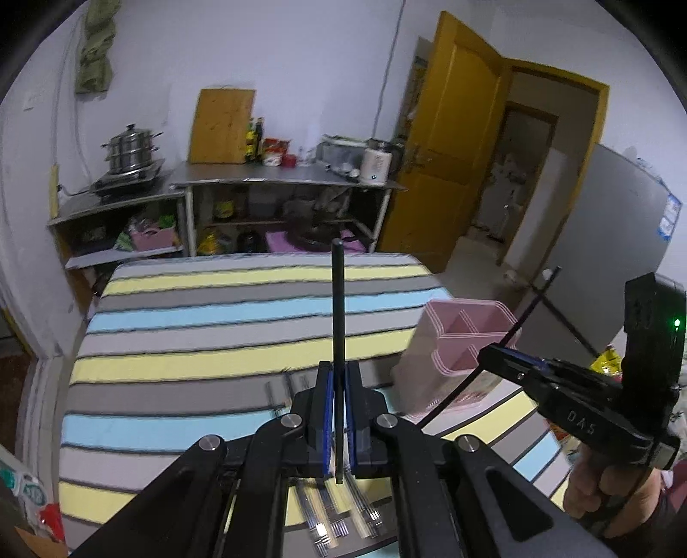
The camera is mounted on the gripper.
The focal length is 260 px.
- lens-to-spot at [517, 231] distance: 250 cm
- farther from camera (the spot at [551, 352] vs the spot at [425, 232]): the spot at [425, 232]
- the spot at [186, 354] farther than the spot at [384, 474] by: 27 cm
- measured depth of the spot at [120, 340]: 31 cm
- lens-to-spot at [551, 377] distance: 15 cm
